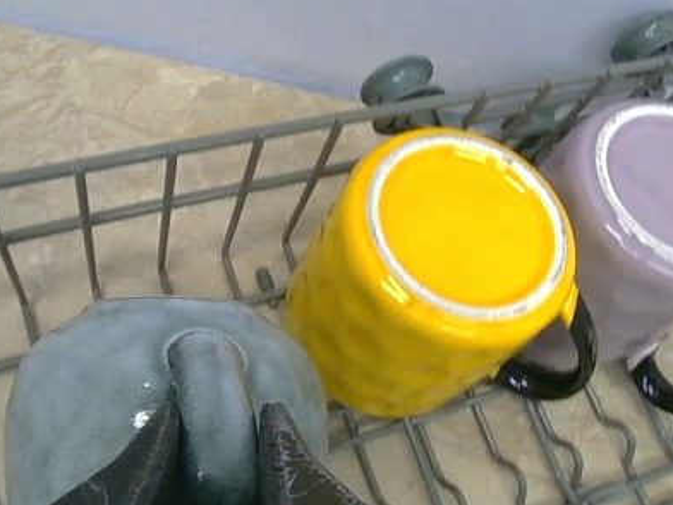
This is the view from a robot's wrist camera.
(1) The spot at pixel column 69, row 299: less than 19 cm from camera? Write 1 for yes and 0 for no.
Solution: 0
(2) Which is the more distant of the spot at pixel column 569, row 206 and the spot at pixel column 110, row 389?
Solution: spot at pixel column 569, row 206
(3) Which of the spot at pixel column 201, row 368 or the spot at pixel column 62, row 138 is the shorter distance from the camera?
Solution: spot at pixel column 201, row 368
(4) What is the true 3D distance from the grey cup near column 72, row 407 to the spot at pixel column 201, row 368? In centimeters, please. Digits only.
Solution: 3.1
